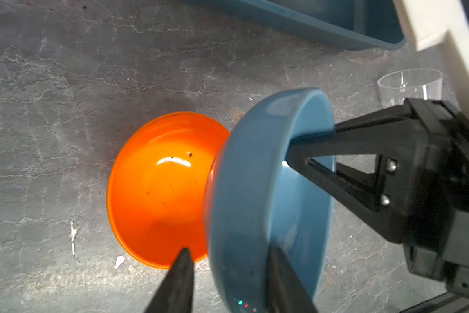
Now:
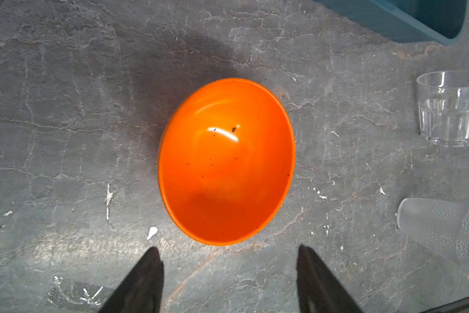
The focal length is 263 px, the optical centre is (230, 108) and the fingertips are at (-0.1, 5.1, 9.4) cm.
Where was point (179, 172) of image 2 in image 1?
[132, 204]
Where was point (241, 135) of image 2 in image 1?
[194, 160]
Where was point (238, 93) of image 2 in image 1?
[184, 123]
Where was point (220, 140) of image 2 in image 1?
[178, 167]
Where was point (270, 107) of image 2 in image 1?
[217, 131]
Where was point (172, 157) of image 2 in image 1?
[123, 191]
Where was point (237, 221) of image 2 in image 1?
[198, 242]
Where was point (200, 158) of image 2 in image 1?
[158, 187]
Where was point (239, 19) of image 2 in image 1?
[189, 52]
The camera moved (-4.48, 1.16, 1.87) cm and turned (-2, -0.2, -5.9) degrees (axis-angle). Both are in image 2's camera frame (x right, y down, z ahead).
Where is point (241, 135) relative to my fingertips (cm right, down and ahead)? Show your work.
Same point in image 1: (194, 160)
Lens distortion: small
With the camera's turn undone = (194, 160) rotated by (2, 0.2, 5.9) degrees = (190, 147)
Disparity in x = 190 - 241 = -51 px
Pixels from centre = 190 - 230 = -40 px
Depth = (focal length × move right - pixels from centre × move ahead) / disparity = (263 × (-4.48) - (-40) × 1.87) / (-51) = (-1178.24 - (-74.8)) / (-51) = -1103.44 / (-51) = 21.6 cm
Right of the camera = (x - centre x) × depth / focal length = (241 - 230) × 21.6 / 263 = 0.9 cm
Down from the camera = (y - centre y) × depth / focal length = (135 - 108) × 21.6 / 263 = 2.2 cm
From the fingertips = (right, down, depth) - fingertips = (0.9, 2.2, 21.6) - (-0.1, 5.1, 9.4) = (1.0, -2.9, 12.2) cm
Between the fingers? no
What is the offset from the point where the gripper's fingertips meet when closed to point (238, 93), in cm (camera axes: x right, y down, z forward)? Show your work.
Same point in image 1: (184, 123)
Lens distortion: small
With the camera's turn undone = (184, 123) rotated by (2, 0.2, 5.9) degrees = (184, 109)
Disparity in x = 184 - 238 = -54 px
Pixels from centre = 184 - 230 = -46 px
Depth = (focal length × move right - pixels from centre × move ahead) / disparity = (263 × (-4.48) - (-46) × 1.87) / (-54) = (-1178.24 - (-86.02)) / (-54) = -1092.22 / (-54) = 20.2 cm
Right of the camera = (x - centre x) × depth / focal length = (238 - 230) × 20.2 / 263 = 0.6 cm
Down from the camera = (y - centre y) × depth / focal length = (93 - 108) × 20.2 / 263 = -1.2 cm
From the fingertips = (right, down, depth) - fingertips = (0.6, -1.2, 20.2) - (-0.1, 5.1, 9.4) = (0.7, -6.3, 10.8) cm
Between the fingers? no
